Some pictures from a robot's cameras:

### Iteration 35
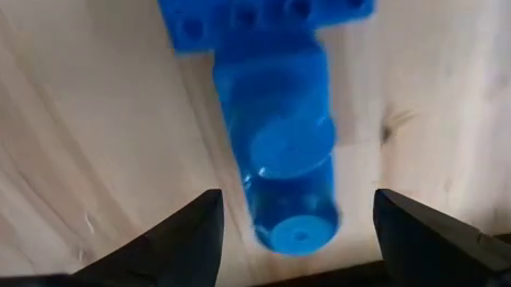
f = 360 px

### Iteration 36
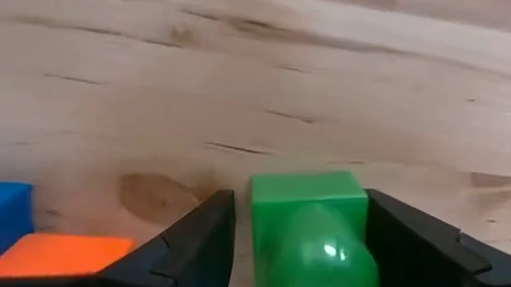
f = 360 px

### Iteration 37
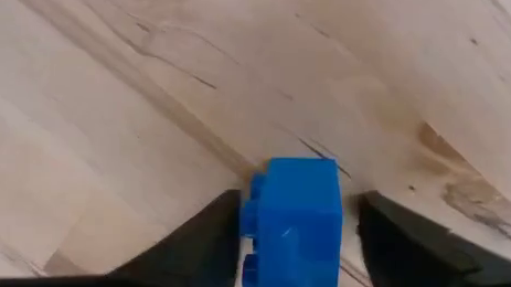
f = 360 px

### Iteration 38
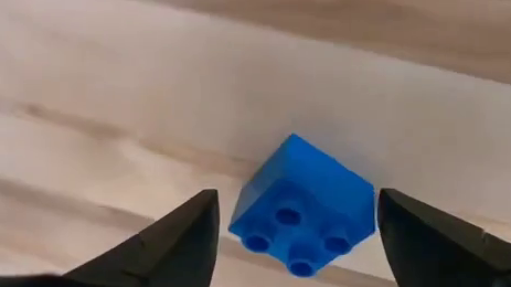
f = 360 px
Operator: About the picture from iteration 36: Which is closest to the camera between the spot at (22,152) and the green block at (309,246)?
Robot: The green block at (309,246).
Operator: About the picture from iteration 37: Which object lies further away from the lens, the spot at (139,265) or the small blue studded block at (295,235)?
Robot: The small blue studded block at (295,235).
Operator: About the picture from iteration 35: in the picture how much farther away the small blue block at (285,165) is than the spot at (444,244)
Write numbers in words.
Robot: Three centimetres.
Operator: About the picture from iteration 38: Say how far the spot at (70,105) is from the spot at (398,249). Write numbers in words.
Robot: Eleven centimetres.
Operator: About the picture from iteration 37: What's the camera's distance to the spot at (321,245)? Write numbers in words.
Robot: Nine centimetres.
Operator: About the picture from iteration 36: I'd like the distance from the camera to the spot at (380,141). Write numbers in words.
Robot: Eleven centimetres.
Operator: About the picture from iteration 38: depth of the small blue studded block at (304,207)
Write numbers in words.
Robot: Ten centimetres.
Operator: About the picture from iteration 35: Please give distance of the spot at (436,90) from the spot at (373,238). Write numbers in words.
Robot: Nine centimetres.
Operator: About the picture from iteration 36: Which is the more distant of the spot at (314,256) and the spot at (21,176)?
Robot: The spot at (21,176).
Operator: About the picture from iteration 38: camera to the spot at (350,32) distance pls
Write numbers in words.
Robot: Nine centimetres.
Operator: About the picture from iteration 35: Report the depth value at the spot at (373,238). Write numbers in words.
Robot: Twenty centimetres.
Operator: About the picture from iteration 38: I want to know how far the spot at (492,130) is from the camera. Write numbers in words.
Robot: Ten centimetres.
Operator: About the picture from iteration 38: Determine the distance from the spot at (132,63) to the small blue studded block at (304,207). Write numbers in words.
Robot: Seven centimetres.
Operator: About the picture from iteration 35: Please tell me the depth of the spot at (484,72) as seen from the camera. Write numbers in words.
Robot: Fifteen centimetres.
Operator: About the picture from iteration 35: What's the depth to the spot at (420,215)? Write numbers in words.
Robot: Eight centimetres.
